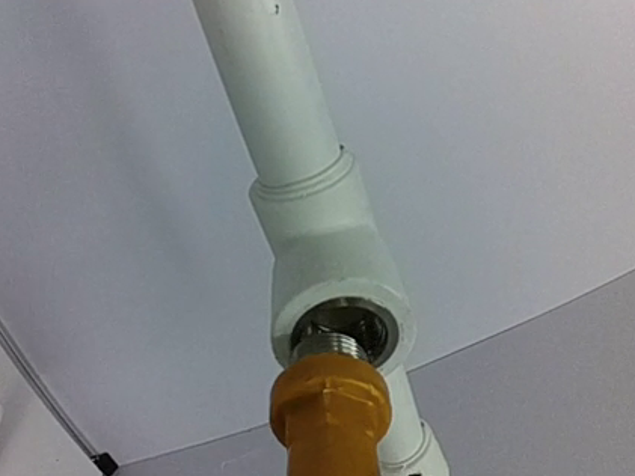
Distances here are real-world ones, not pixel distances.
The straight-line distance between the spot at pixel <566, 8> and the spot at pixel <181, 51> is 426 millimetres.
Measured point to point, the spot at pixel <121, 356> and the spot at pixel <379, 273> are 535 millimetres apart.
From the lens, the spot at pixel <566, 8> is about 509 millimetres away.
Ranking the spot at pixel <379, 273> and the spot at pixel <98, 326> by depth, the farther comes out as the spot at pixel <98, 326>.
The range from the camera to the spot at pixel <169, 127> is 500 millimetres.
